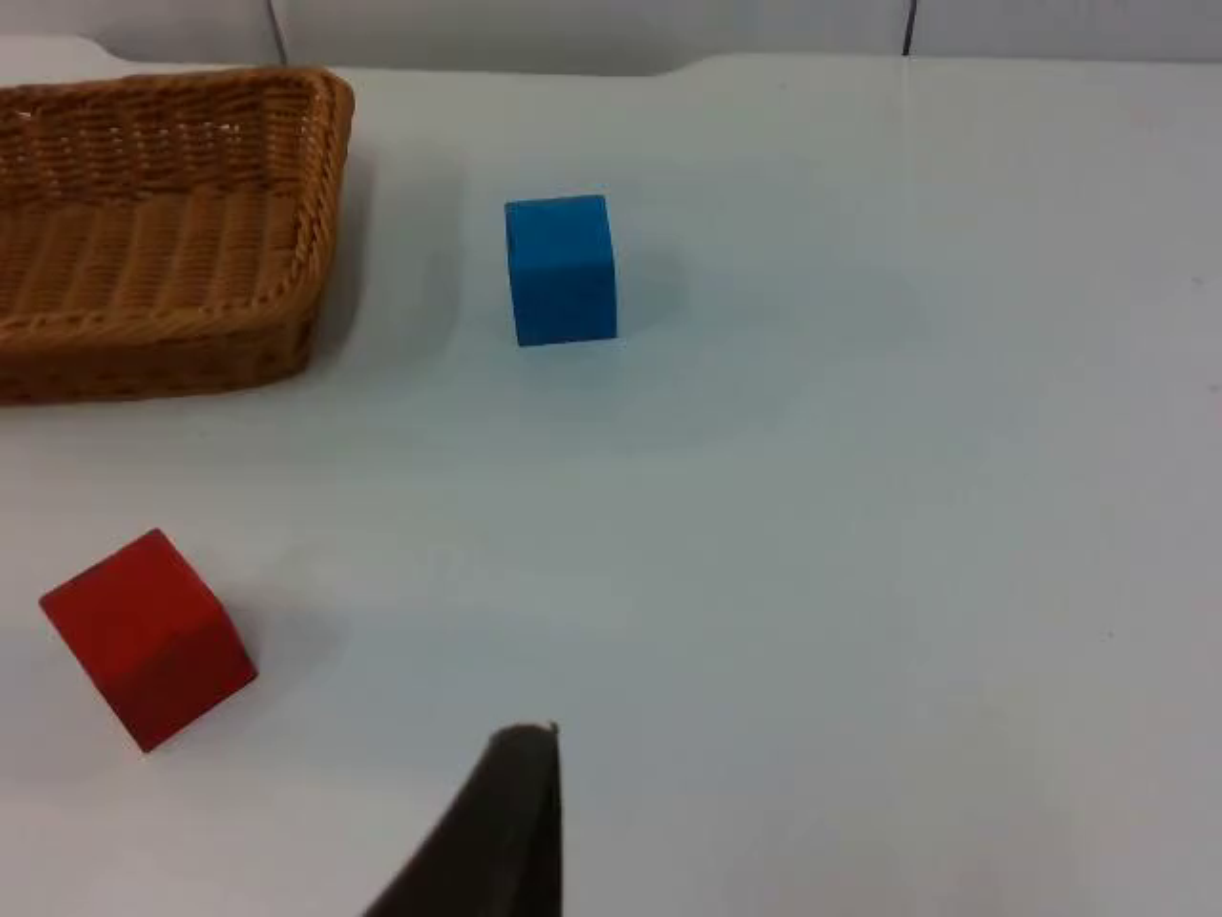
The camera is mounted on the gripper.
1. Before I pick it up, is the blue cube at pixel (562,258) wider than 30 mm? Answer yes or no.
yes
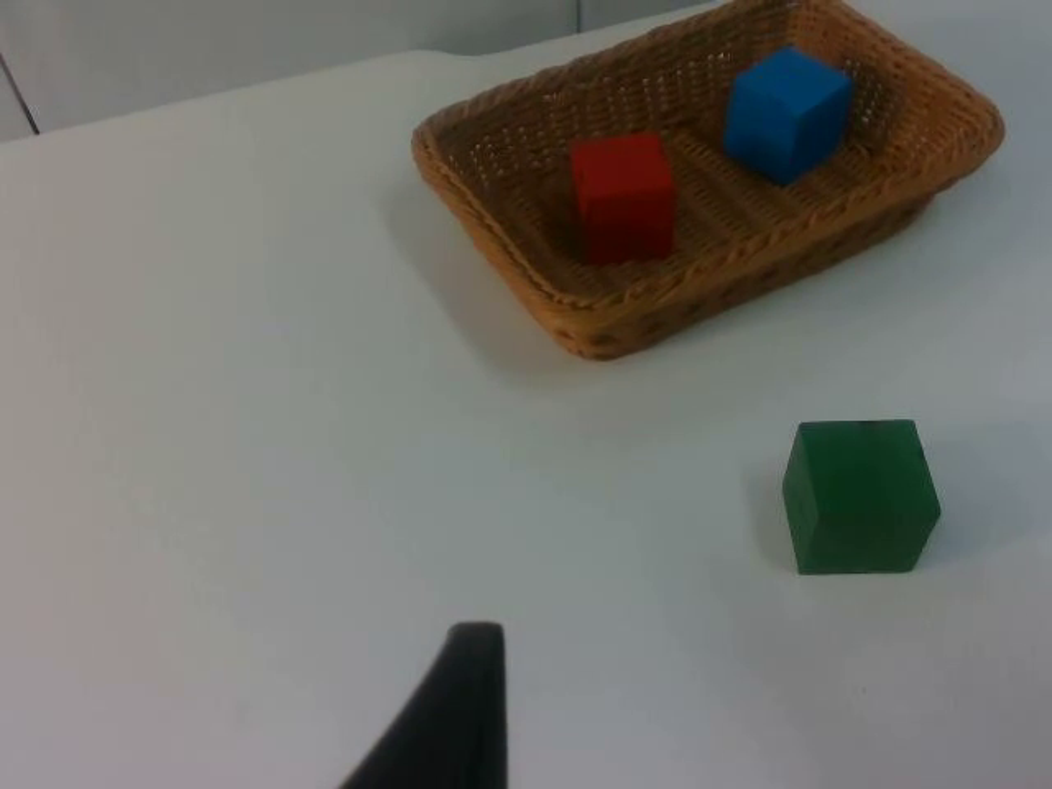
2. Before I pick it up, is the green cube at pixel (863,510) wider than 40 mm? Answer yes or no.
yes
